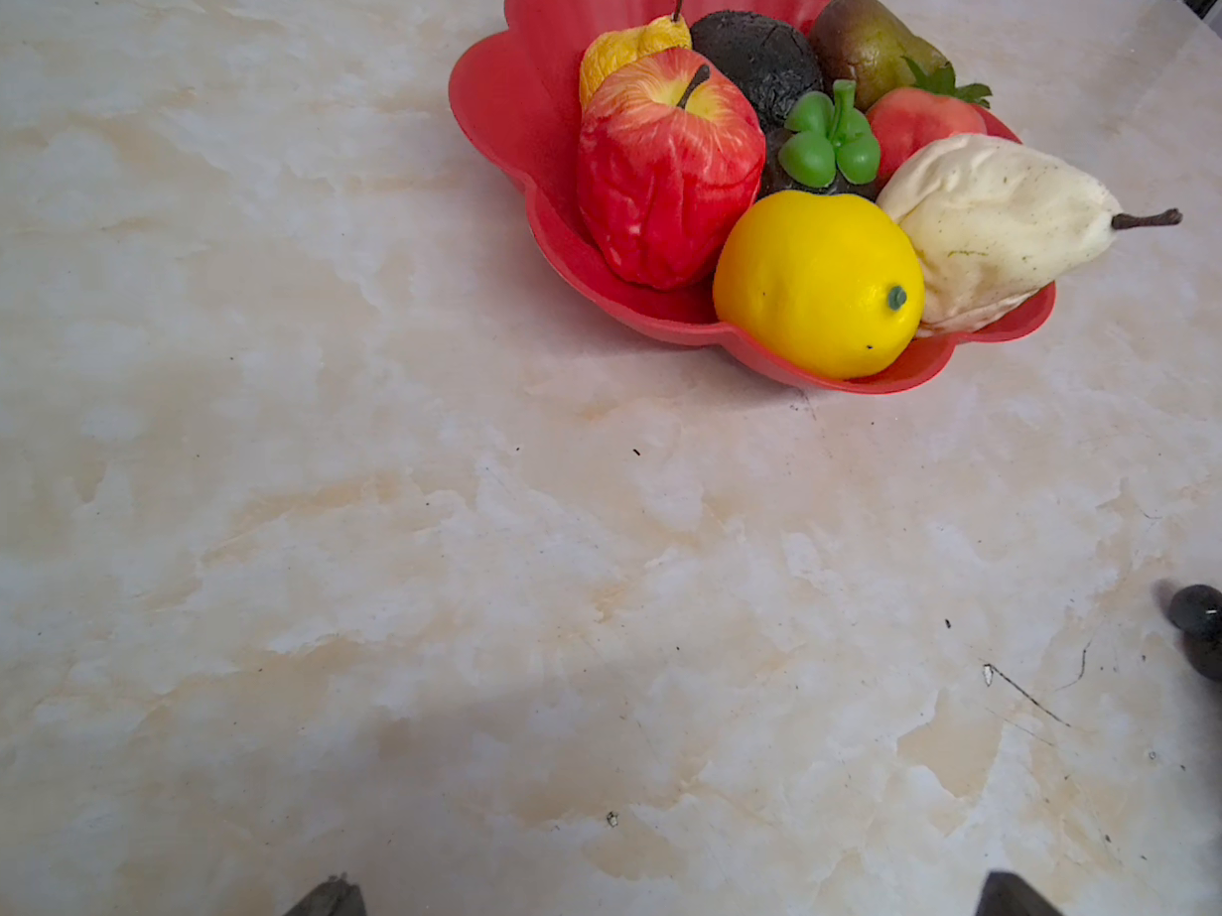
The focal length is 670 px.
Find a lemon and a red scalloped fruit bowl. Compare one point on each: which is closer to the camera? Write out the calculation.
Lemon: pixel (821, 276), depth ≈ 21.4 cm
Red scalloped fruit bowl: pixel (516, 73), depth ≈ 26.6 cm
Compare the depths: 21.4 < 26.6
Closer to the camera: lemon
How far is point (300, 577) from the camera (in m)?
0.202
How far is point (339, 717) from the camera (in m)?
0.187
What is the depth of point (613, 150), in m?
0.236
